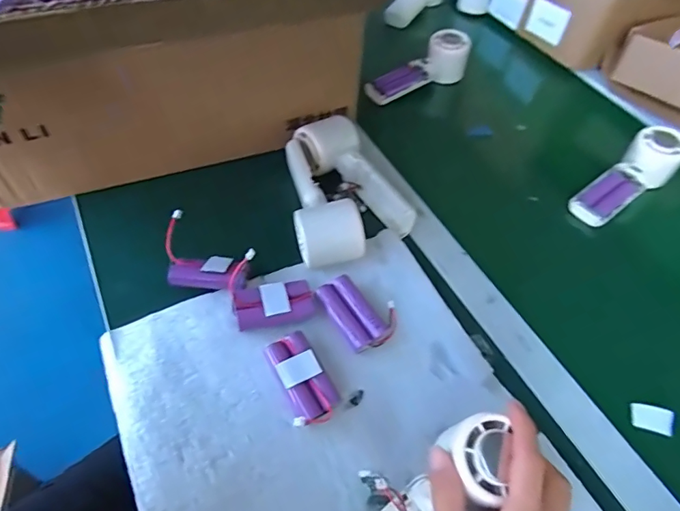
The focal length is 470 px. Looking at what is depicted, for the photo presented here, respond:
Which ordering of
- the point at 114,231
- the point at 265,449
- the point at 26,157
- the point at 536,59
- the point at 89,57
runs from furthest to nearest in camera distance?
1. the point at 536,59
2. the point at 114,231
3. the point at 26,157
4. the point at 89,57
5. the point at 265,449

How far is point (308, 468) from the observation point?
1.092 feet

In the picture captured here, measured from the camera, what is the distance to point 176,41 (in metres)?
0.395

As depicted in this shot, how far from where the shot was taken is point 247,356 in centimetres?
37.9

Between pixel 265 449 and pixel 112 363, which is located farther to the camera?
pixel 112 363

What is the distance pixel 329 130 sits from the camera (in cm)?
52.2

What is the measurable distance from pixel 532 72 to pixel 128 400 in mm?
778

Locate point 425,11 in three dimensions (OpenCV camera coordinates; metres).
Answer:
(0.153, -0.433, 0.837)

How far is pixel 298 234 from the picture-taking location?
438 millimetres

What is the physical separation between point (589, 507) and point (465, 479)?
0.121m

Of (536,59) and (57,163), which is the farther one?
(536,59)

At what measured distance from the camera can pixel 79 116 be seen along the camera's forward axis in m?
0.417

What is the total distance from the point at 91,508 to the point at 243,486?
0.809ft

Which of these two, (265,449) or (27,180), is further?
(27,180)

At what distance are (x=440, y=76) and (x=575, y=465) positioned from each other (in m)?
0.532

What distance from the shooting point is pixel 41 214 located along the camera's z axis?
134.9cm

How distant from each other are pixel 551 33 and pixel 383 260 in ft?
1.795

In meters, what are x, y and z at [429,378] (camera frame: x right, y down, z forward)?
(0.074, 0.102, 0.390)

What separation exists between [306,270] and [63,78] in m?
0.256

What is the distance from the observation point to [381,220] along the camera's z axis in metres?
0.502

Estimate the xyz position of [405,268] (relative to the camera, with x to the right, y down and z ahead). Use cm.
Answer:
(6.2, 1.2, 44.4)

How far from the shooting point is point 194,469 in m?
0.326

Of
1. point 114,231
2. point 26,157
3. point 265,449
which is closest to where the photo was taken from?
point 265,449
